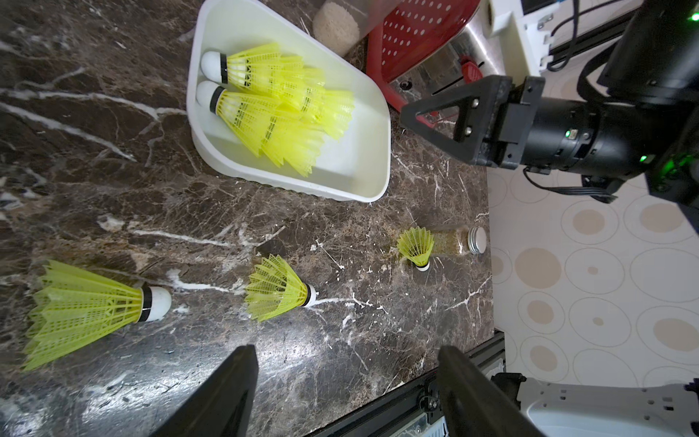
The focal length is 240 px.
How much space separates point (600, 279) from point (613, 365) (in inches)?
7.16

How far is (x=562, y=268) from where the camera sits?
0.644 meters

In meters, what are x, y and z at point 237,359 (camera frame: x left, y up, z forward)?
(0.037, -0.045, 0.083)

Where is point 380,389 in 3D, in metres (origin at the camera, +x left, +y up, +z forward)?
(-0.056, -0.259, 0.394)

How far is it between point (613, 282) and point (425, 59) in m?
0.669

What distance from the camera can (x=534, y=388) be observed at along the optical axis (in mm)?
397

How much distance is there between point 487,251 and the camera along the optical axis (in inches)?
27.86

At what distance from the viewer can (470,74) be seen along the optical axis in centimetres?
34.6

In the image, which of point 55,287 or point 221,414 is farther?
point 55,287

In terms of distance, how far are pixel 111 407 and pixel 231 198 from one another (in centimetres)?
19.3

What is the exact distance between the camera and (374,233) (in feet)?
1.355

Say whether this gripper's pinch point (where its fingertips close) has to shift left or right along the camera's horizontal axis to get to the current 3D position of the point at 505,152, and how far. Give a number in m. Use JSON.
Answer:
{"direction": "right", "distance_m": 0.130}

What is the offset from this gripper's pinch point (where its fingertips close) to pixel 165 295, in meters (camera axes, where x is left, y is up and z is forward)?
(0.157, -0.012, 0.117)

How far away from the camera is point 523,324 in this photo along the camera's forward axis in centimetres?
69.6

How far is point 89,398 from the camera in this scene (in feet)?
0.631

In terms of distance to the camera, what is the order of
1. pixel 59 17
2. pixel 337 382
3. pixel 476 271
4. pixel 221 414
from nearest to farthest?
1. pixel 221 414
2. pixel 59 17
3. pixel 337 382
4. pixel 476 271

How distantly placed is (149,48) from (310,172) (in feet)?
0.613

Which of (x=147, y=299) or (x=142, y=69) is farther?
(x=142, y=69)

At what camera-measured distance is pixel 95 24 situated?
0.693 ft

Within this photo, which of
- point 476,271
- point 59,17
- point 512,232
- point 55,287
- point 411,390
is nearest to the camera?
point 55,287

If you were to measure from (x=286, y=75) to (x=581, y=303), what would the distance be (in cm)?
81.9

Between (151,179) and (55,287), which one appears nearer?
(55,287)

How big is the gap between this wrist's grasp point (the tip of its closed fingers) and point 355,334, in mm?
296

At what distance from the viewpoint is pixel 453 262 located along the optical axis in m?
0.575

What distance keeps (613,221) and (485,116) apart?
0.656m

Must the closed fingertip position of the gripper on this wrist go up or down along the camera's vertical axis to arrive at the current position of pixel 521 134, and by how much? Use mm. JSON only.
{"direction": "up", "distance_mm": 112}

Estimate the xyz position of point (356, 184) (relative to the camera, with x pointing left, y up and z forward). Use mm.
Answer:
(-17, 49, 378)
